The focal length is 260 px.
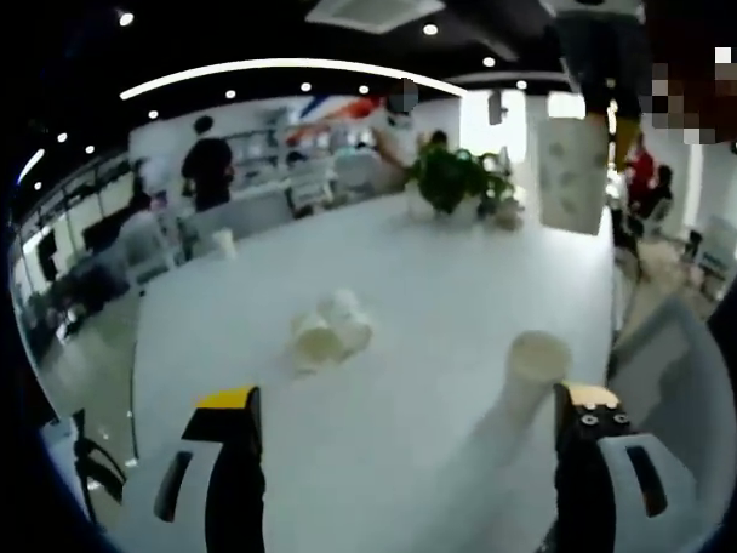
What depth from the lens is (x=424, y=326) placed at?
1.379 feet

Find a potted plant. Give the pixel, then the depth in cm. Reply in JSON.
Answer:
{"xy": [456, 178], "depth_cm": 73.7}

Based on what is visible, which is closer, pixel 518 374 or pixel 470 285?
pixel 518 374

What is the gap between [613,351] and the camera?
0.273 metres

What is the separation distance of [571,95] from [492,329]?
223.25 inches

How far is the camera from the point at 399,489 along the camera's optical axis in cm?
19.3

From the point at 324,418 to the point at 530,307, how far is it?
407 millimetres

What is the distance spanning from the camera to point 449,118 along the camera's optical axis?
529.1cm

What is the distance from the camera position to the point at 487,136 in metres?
4.759

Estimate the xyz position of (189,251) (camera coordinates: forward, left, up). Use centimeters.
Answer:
(92.6, 78.5, 10.7)

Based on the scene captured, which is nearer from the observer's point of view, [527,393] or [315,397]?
[527,393]

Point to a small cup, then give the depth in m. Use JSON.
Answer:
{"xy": [224, 243], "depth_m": 0.810}

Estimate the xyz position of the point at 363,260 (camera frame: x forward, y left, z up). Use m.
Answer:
(0.681, 0.014, 0.043)

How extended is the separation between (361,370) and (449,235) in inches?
22.78

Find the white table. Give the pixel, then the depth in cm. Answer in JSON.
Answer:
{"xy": [411, 272], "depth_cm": 59.6}

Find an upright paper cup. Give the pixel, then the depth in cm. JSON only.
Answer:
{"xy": [529, 370], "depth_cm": 19.9}

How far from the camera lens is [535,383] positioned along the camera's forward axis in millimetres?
188

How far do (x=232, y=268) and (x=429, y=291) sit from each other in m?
0.602

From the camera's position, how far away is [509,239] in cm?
72.7

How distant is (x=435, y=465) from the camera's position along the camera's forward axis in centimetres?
21.1

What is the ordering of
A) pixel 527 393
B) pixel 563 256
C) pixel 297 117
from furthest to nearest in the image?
pixel 297 117 → pixel 563 256 → pixel 527 393
